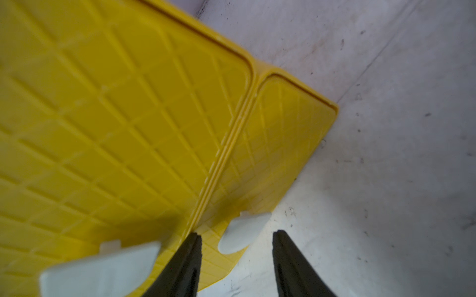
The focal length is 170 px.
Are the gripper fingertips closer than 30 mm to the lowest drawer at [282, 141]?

no

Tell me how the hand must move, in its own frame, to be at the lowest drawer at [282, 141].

26 mm to the right; 48 mm up; 21 mm forward

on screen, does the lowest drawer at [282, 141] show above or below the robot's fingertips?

above

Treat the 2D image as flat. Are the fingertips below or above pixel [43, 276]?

above

